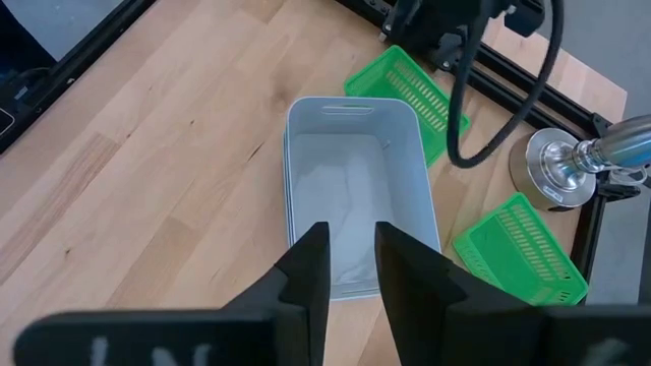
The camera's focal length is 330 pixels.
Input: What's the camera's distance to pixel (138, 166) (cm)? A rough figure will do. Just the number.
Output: 39
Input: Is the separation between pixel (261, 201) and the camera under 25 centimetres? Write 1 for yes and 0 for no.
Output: 0
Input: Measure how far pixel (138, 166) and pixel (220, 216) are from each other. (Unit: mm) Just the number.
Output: 115
